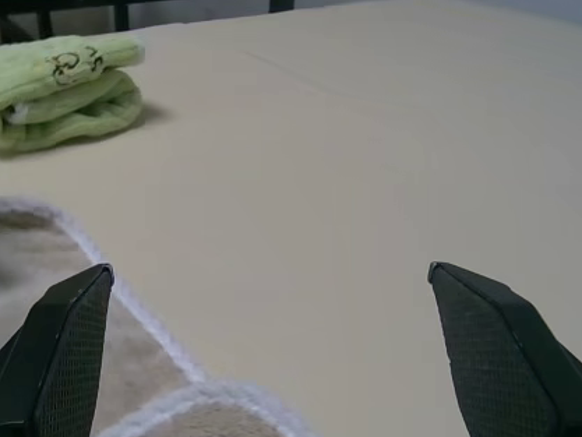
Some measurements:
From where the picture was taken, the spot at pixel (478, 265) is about 0.338 m away.
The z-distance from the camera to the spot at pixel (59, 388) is 0.082 m.
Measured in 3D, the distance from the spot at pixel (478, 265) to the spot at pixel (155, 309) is 0.191 m.
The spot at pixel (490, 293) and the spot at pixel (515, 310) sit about 0.007 m from each other.
